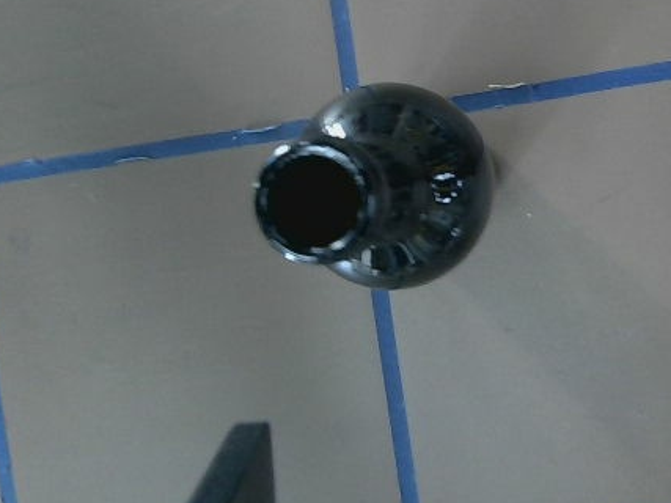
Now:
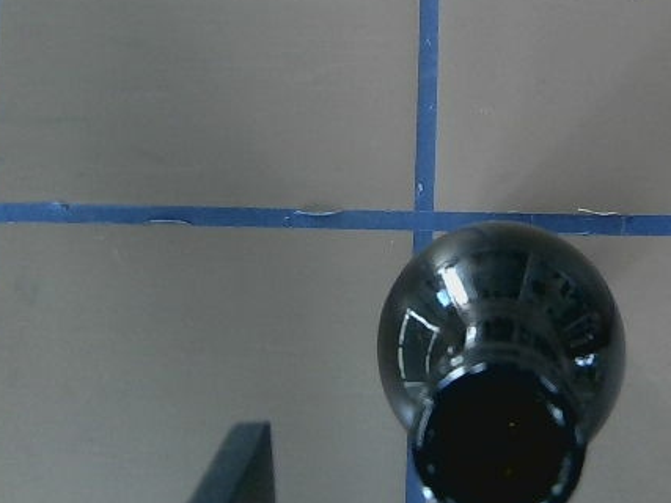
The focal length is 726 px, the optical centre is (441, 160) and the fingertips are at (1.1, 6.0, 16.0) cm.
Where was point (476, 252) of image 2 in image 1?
[361, 105]
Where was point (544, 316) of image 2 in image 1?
[411, 152]
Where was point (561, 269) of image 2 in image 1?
[434, 116]
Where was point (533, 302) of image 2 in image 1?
[405, 141]
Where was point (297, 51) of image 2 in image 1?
out of view
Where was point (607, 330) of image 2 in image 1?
[474, 163]
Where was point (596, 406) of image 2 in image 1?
[469, 220]
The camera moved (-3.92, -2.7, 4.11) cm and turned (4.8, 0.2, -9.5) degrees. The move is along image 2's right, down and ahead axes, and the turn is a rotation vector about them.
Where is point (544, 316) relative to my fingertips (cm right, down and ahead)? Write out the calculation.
Match in image 1: (411, 152)
Lens distortion: small
Without the rotation = (411, 152) rotated by (-4.8, -0.2, 9.5) degrees = (405, 208)
Disparity in x = 405 - 544 = -139 px
Pixels from centre = 405 - 441 = -36 px
Depth = (focal length * move right - pixels from centre * move ahead) / disparity = (726 * (-3.92) - (-36) * 4.11) / (-139) = (-2845.92 - (-147.96)) / (-139) = -2697.96 / (-139) = 19.4 cm
Right of the camera = (x - centre x) * depth / focal length = (544 - 441) * 19.4 / 726 = 2.8 cm
Down from the camera = (y - centre y) * depth / focal length = (316 - 160) * 19.4 / 726 = 4.2 cm
From the fingertips = (right, down, depth) - fingertips = (2.8, 4.2, 19.4) - (1.1, 6.0, 16.0) = (1.7, -1.8, 3.4) cm
Between the fingers? no
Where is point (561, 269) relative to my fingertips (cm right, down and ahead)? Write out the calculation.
Match in image 1: (434, 116)
Lens distortion: small
Without the rotation = (434, 116) rotated by (-4.8, -0.2, 9.5) degrees = (434, 176)
Disparity in x = 434 - 561 = -127 px
Pixels from centre = 434 - 441 = -7 px
Depth = (focal length * move right - pixels from centre * move ahead) / disparity = (726 * (-3.92) - (-7) * 4.11) / (-127) = (-2845.92 - (-28.77)) / (-127) = -2817.15 / (-127) = 22.2 cm
Right of the camera = (x - centre x) * depth / focal length = (561 - 441) * 22.2 / 726 = 3.7 cm
Down from the camera = (y - centre y) * depth / focal length = (269 - 160) * 22.2 / 726 = 3.3 cm
From the fingertips = (right, down, depth) - fingertips = (3.7, 3.3, 22.2) - (1.1, 6.0, 16.0) = (2.6, -2.7, 6.2) cm
Between the fingers? no
